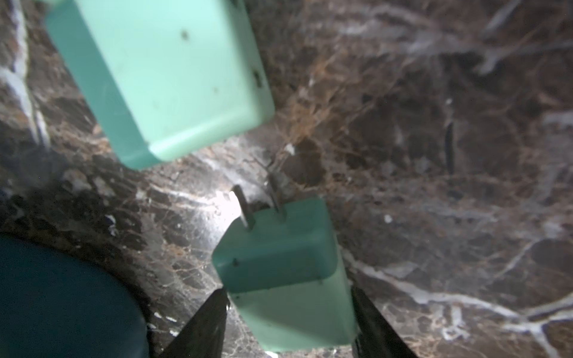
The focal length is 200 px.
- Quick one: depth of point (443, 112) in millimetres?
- Roughly 64 mm.
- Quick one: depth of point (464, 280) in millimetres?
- Roughly 83 mm.
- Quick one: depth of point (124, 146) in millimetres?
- Roughly 56 mm.
